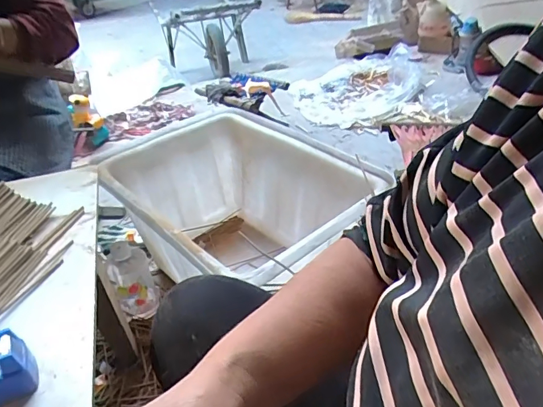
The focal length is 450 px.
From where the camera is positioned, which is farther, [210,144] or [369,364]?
[210,144]

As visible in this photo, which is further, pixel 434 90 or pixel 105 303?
pixel 434 90

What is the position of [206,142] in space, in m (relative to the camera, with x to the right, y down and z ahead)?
(-0.169, -0.160, 1.169)

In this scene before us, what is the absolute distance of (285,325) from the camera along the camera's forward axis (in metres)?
0.287

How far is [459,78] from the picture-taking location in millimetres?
2041

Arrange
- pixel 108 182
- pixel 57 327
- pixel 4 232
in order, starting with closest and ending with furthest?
pixel 57 327 < pixel 4 232 < pixel 108 182

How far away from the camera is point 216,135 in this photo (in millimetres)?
1181

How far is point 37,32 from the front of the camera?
902 millimetres

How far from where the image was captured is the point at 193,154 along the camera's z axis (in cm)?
115.8

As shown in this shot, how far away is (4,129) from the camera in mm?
1032

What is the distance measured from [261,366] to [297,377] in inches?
1.27

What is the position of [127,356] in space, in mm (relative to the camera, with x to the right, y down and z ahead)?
(-283, 301, 880)

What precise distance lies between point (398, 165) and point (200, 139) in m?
0.692

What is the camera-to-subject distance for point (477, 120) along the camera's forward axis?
232 millimetres

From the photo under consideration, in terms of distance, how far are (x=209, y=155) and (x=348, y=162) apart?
40.8cm

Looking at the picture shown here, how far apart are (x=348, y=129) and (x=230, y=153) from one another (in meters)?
0.645

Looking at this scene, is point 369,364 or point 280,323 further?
point 280,323

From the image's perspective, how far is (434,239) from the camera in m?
0.237

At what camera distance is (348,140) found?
1659 mm

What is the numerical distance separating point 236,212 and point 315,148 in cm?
36.1

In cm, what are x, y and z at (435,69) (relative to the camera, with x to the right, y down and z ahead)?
(78.8, -64.9, 215.1)

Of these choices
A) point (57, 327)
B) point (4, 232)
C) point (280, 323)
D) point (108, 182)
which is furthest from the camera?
point (108, 182)

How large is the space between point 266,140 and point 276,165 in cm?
6.8
